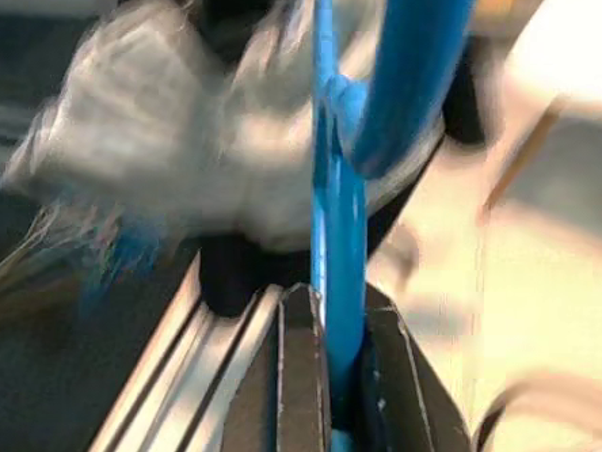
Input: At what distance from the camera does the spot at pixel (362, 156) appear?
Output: ~6.8 cm
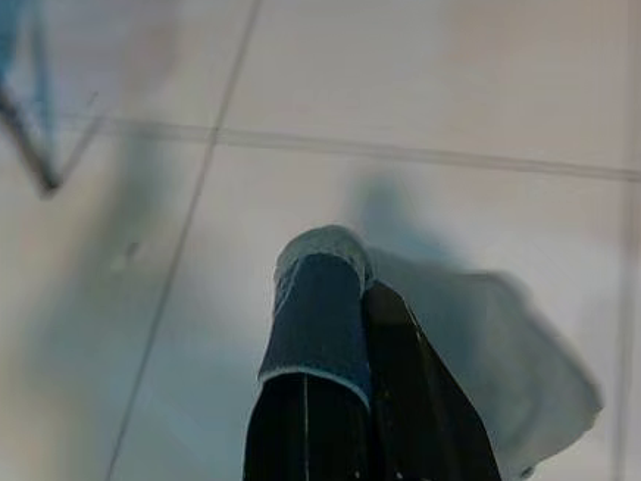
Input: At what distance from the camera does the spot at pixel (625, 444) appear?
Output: ~62.4 cm
